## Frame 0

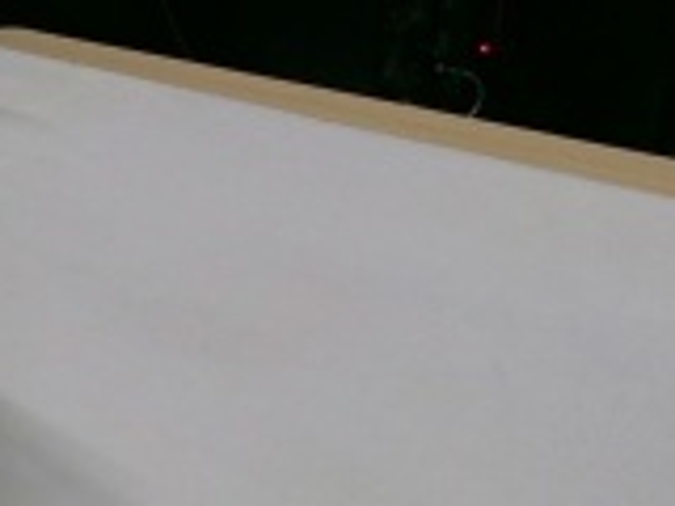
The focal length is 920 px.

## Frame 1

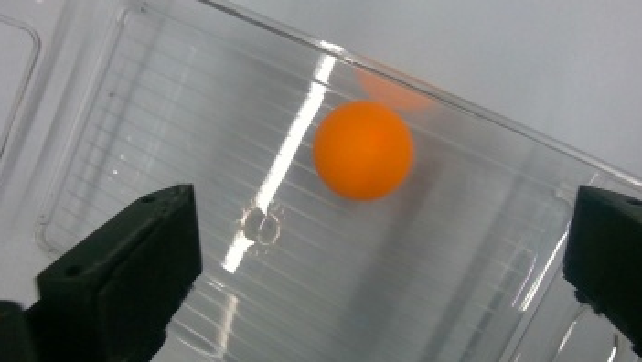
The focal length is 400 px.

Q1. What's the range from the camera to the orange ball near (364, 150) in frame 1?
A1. 15.0cm

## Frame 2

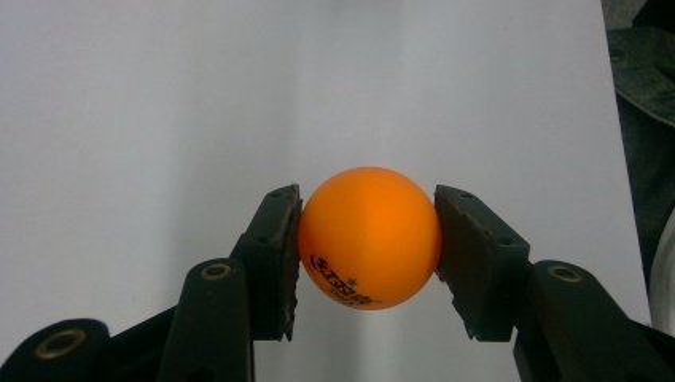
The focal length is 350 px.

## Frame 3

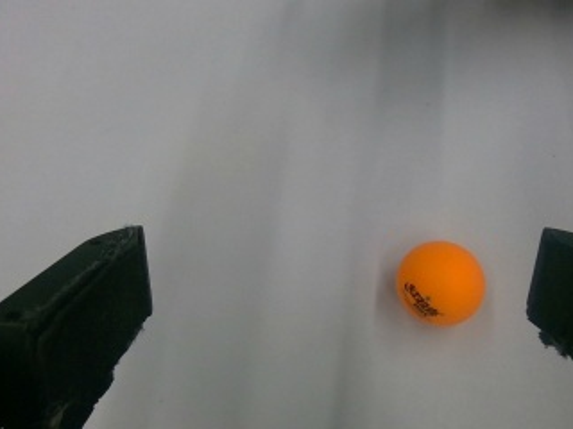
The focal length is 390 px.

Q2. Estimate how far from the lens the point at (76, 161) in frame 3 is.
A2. 28.1cm

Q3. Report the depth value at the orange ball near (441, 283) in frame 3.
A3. 16.8cm

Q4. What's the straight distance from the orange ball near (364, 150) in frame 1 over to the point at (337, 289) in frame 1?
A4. 8.1cm

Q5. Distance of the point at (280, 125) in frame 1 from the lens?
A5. 20.2cm

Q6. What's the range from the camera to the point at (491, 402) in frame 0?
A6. 28.9cm

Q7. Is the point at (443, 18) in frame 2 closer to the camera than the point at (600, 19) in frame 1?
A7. nope

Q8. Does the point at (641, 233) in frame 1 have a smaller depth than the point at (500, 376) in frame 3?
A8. yep

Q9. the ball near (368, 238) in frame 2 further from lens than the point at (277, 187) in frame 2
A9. nope

